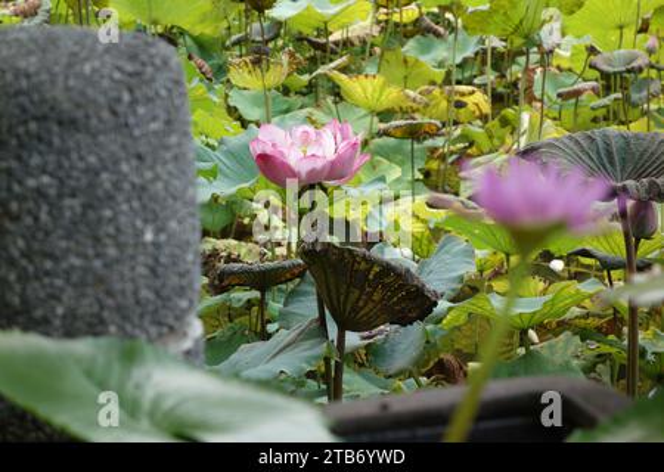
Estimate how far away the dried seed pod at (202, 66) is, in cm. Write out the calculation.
Edges: (189, 52), (212, 80)
Physical size ≈ 9.4 cm
Apparent size = √((212 - 189)² + (80 - 52)²) = 36 px
Focal length ≈ 1890 px
Depth = focal length · physical size / apparent size = 1890 · 9.4 / 36 = 493.5 cm
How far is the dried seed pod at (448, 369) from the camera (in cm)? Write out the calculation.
Edges: (424, 373), (467, 373)
Physical size ≈ 7.2 cm
Apparent size = 467 - 424 = 43 px
Depth = focal length · physical size / apparent size = 1890 · 7.2 / 43 = 316.5 cm
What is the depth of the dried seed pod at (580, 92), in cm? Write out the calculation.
Edges: (555, 94), (599, 86)
Physical size ≈ 11.6 cm
Apparent size = √((599 - 555)² + (94 - 86)²) = 45 px
Depth = focal length · physical size / apparent size = 1890 · 11.6 / 45 = 487.2 cm
